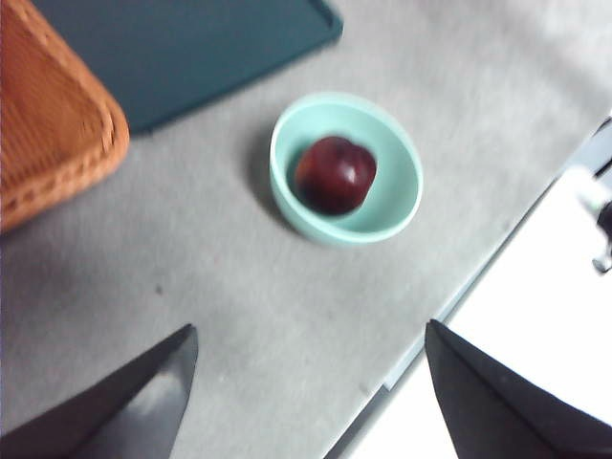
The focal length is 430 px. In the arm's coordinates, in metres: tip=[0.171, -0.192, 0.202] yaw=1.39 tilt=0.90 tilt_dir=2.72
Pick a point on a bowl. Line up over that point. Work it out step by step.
Bowl: pixel (288, 143)
Where the gripper would land: (234, 412)
Error right in the picture: about 0.023 m
Error up in the picture: about 0.198 m
Picture right, in the arm's axes = (cos(yaw), sin(yaw)) = (cos(1.39), sin(1.39)) = (0.180, 0.984)
Picture up, in the arm's axes = (-sin(yaw), cos(yaw)) = (-0.984, 0.180)
Move = error right * picture right + error up * picture up = 0.023 * (0.180, 0.984) + 0.198 * (-0.984, 0.180) = (-0.191, 0.058) m
New position = tip + move = (0.171, -0.192) + (-0.191, 0.058) = (-0.020, -0.134) m
Distance to move = sqrt((-0.191)^2 + 0.058^2) = 0.200 m
Lined up before moving (within 0.02 m)? 0.200 >= 0.02, so no
